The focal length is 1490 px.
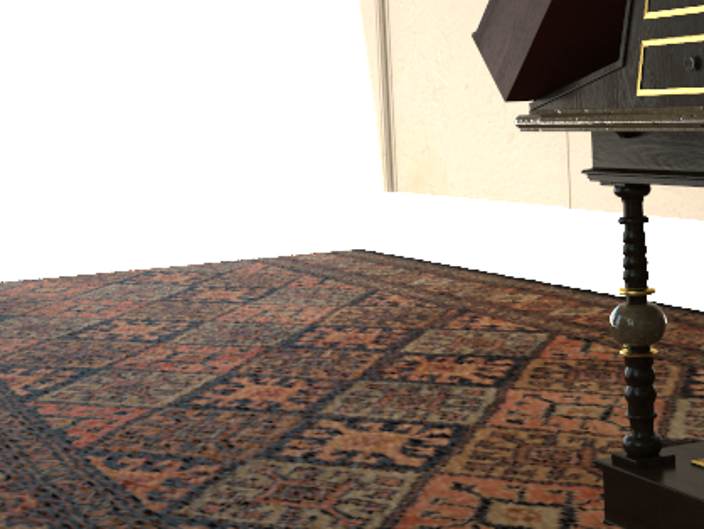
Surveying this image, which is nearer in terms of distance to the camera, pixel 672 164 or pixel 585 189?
pixel 672 164

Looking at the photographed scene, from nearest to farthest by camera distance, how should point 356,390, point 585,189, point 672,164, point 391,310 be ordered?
point 672,164 < point 356,390 < point 391,310 < point 585,189

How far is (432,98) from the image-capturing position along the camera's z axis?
18794 mm

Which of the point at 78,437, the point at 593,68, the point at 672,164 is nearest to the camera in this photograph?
the point at 672,164

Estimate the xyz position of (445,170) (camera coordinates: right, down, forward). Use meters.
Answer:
(1.17, -1.17, 18.63)

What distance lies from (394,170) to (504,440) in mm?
14806

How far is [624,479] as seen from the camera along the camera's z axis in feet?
13.7

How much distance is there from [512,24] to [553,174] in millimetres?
12241

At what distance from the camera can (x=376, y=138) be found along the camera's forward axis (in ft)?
66.6

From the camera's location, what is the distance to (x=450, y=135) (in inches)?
725

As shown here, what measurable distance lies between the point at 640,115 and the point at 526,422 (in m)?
2.17

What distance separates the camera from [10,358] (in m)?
7.70

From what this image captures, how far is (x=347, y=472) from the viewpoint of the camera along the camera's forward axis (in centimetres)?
500

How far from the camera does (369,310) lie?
28.7ft

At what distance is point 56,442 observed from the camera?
570 centimetres

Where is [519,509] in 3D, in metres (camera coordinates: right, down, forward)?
(0.49, 0.72, 4.44)

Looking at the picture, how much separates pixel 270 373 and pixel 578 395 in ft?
5.08

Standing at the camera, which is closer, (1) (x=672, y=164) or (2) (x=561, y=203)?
(1) (x=672, y=164)

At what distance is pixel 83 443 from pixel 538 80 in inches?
96.5

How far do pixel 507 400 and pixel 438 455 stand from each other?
0.93 metres

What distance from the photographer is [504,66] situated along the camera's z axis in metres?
4.14

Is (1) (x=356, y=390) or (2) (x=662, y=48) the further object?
(1) (x=356, y=390)

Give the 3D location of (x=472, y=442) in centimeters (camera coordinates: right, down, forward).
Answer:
(43, 63, 533)
